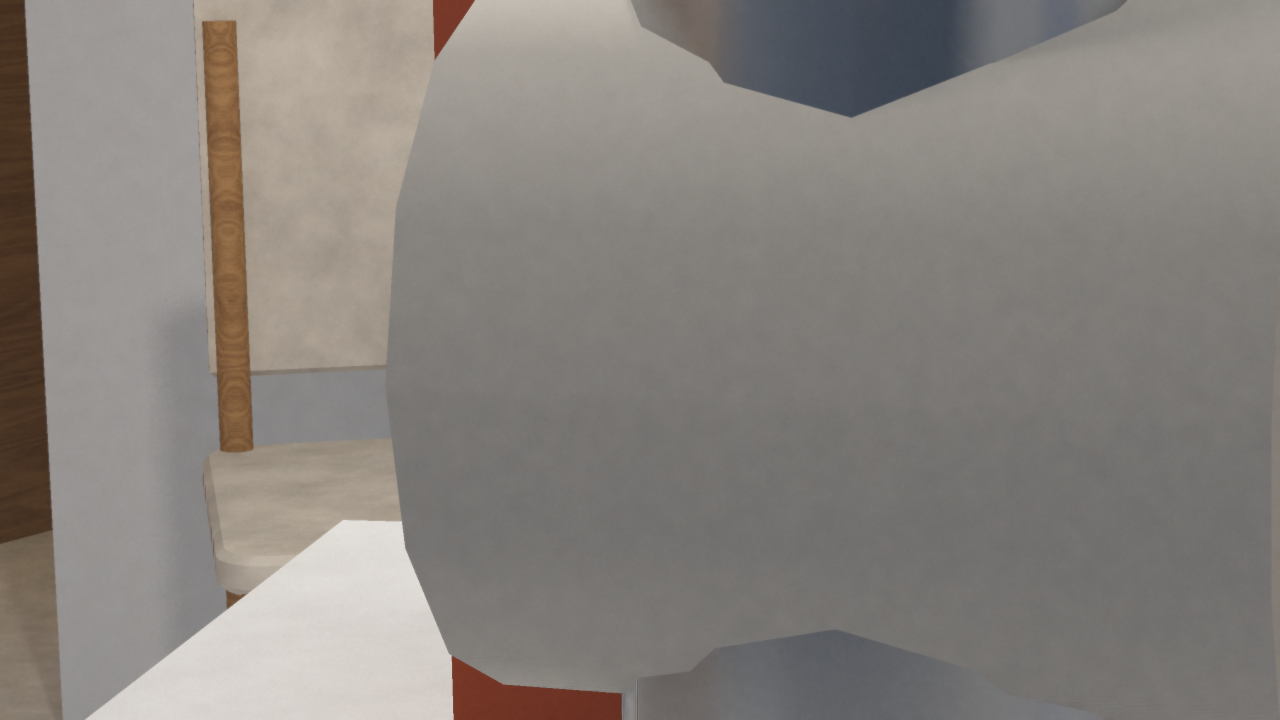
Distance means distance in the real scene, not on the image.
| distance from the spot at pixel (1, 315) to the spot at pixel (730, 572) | 382.7 cm. |
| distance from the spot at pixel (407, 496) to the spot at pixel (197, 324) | 271.0 cm. |
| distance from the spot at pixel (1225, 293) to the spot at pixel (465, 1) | 33.2 cm. |
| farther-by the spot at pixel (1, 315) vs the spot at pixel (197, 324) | 103.2 cm. |
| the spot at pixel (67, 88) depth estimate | 296.2 cm. |
